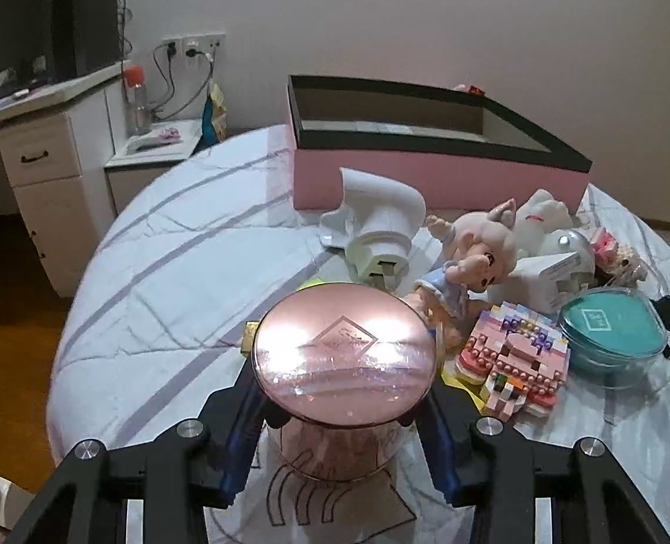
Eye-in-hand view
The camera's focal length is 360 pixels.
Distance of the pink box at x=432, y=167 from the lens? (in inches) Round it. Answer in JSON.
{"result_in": 10}

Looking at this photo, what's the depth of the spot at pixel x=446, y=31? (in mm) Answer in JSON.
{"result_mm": 1161}

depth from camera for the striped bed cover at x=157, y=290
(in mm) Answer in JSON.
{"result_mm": 178}

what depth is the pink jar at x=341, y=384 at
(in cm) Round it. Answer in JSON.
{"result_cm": 7}

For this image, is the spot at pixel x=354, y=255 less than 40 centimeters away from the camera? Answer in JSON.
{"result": true}

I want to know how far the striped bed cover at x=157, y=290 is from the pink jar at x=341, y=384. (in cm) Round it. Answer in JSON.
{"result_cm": 14}

